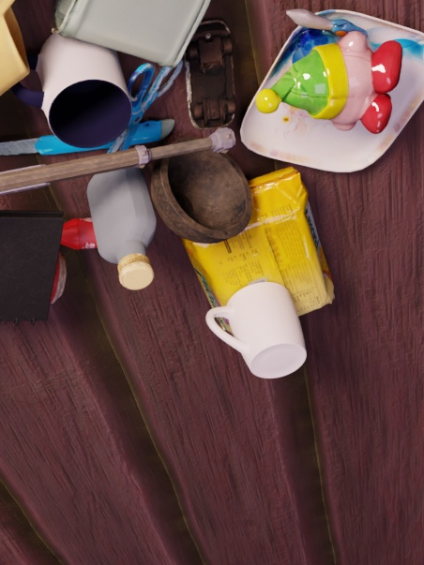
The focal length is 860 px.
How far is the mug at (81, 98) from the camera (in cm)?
82.2
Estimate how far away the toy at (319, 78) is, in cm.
84.7
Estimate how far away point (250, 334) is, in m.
0.978
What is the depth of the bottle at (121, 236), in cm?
91.5
